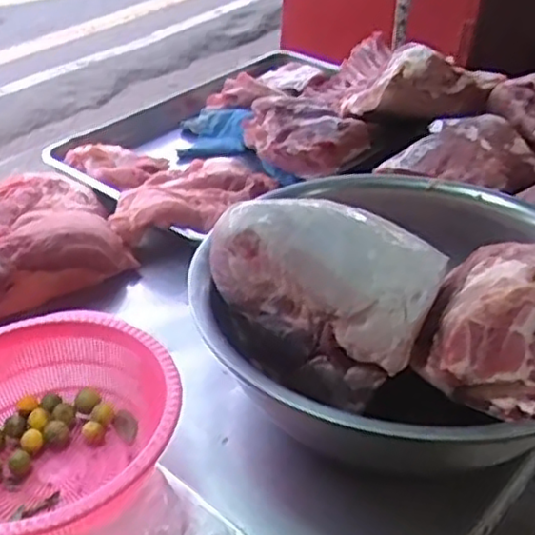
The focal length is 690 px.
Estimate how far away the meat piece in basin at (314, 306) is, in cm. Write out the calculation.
Endpoints: (208, 240), (420, 329)
Physical span ~ 19.8 cm
Apparent span = sqrt((420 - 208)**2 + (329 - 240)**2) = 230 px
Distance from the camera = focal length * physical span / apparent span = 690 * 19.8 / 230 = 59.4 cm
